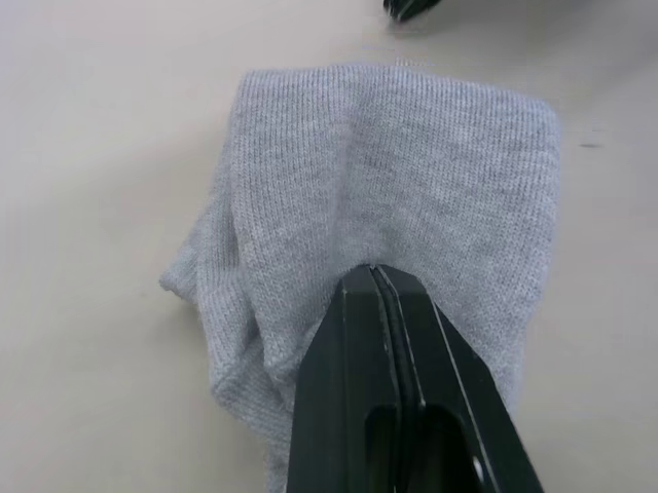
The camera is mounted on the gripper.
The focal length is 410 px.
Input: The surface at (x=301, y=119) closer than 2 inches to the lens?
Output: no
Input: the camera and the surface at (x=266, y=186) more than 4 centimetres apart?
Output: yes
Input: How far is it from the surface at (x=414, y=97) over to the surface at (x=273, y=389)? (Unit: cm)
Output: 7.2 centimetres
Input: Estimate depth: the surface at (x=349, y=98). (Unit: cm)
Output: 9.0 centimetres
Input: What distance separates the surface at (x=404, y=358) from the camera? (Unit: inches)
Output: 2.5 inches
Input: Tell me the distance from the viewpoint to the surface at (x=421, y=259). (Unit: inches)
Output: 3.7 inches
